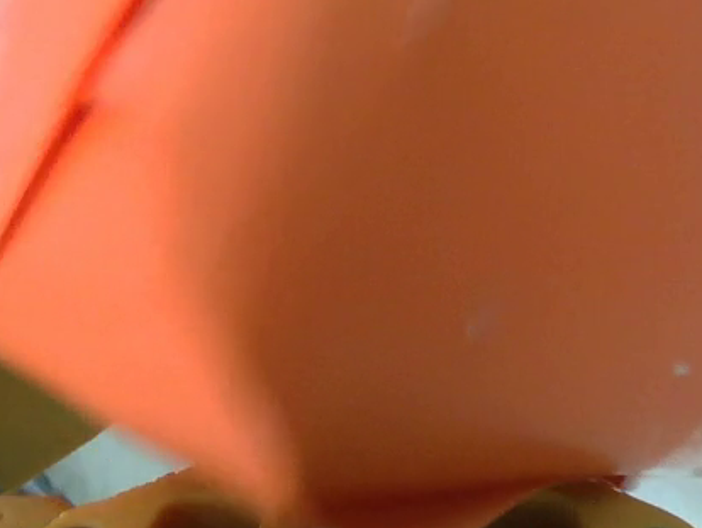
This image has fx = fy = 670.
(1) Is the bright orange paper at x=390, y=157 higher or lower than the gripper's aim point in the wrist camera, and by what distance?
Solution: Up: 0.052 m
